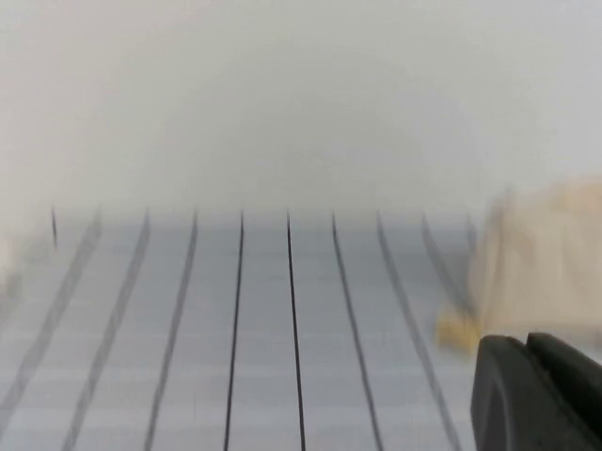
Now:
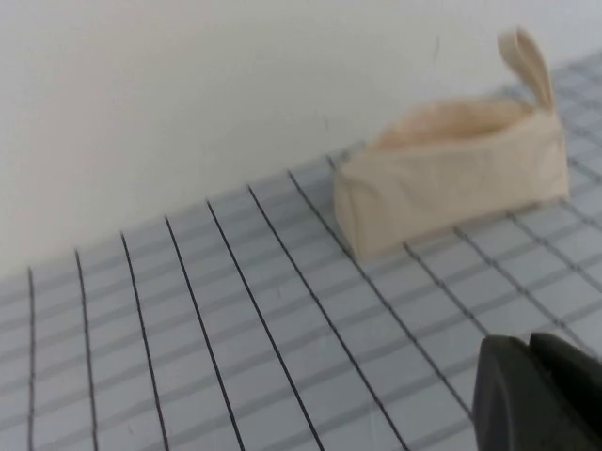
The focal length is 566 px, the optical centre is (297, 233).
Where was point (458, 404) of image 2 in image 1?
out of view
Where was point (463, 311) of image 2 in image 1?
hidden
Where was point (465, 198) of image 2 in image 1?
out of view
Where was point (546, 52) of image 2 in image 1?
out of view
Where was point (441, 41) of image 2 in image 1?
out of view
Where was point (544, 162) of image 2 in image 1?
out of view
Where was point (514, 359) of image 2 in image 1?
on the gripper
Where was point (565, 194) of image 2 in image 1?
out of view
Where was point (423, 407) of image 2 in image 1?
out of view
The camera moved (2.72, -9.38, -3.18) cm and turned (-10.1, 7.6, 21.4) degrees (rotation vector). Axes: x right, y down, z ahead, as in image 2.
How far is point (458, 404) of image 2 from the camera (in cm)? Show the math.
In image 1: out of view, so can't triangulate
Depth by eye ≈ 39.7 cm
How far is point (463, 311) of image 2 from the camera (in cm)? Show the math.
In image 1: hidden, so can't triangulate
Depth by eye ≈ 46.1 cm
